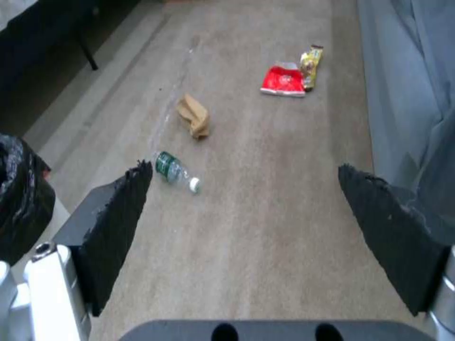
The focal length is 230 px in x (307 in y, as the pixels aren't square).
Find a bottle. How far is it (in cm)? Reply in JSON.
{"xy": [176, 171], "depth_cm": 71.2}
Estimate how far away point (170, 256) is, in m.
0.61
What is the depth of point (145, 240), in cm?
65.0
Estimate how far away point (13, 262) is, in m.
0.47
